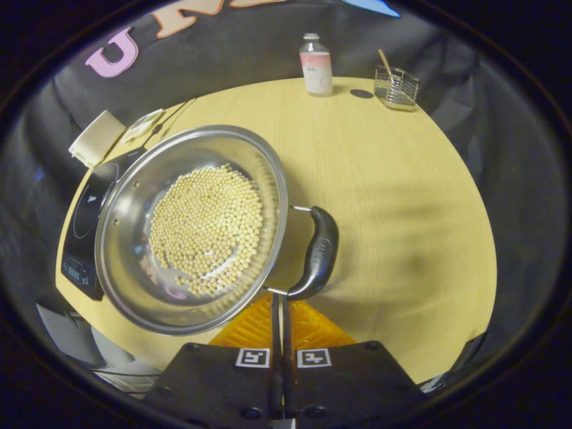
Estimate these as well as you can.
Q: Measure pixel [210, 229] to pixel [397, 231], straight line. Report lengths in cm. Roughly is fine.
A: 22
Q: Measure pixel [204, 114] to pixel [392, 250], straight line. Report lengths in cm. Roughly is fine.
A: 51
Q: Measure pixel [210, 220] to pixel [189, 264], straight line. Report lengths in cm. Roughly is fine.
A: 7
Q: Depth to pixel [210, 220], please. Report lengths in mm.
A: 226
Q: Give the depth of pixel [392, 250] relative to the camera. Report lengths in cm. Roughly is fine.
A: 19
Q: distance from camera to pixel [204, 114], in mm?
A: 391
